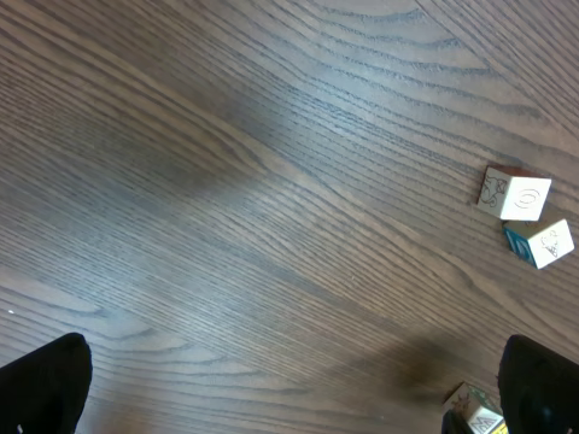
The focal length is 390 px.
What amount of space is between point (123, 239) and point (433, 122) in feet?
0.741

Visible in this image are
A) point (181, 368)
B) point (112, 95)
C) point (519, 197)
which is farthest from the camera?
point (181, 368)

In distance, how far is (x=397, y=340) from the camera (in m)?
0.331

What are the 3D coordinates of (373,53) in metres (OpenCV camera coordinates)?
(0.053, -0.103, 0.246)

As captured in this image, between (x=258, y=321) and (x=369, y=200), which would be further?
(x=258, y=321)

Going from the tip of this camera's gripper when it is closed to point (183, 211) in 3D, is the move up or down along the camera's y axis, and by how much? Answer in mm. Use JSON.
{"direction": "up", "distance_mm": 38}

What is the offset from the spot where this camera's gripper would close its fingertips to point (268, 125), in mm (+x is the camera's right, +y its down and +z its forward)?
(-13, -92, 157)

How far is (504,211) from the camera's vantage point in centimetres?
26.6

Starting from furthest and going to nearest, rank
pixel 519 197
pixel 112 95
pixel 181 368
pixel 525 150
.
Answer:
pixel 181 368 > pixel 525 150 > pixel 519 197 > pixel 112 95

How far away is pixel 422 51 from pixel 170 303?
24.5cm

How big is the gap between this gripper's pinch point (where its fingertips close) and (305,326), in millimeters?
224

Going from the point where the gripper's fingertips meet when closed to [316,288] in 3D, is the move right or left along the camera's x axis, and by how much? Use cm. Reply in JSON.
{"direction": "right", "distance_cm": 2.2}

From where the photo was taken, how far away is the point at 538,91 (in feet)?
0.886

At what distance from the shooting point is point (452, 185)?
0.286 m

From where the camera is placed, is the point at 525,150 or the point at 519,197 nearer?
the point at 519,197

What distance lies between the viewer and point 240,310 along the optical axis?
0.299 meters

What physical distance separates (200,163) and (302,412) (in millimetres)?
238

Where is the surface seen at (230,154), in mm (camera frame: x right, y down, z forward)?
(-38, -40, 256)

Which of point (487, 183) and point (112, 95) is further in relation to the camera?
point (487, 183)

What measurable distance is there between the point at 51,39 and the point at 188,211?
12.6 centimetres

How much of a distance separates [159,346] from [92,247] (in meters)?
0.093

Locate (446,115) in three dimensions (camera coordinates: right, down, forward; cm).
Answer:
(10.7, -7.0, 26.7)

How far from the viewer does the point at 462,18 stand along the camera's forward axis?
0.808ft

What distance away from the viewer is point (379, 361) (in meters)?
0.337

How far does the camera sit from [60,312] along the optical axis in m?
0.278

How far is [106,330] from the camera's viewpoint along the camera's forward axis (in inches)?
11.37

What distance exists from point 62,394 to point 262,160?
195mm
